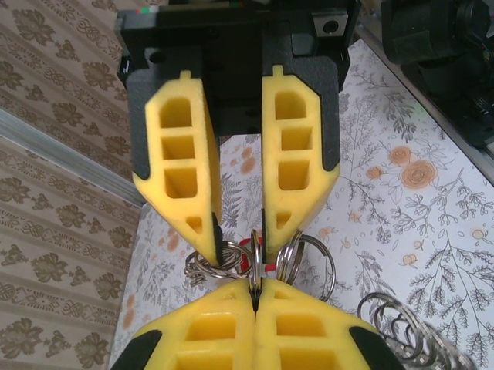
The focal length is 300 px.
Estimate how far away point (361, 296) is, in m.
0.335
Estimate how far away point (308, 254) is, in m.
0.411
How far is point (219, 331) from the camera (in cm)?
7.3
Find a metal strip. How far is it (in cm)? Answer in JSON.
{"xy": [14, 129], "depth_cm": 71.5}
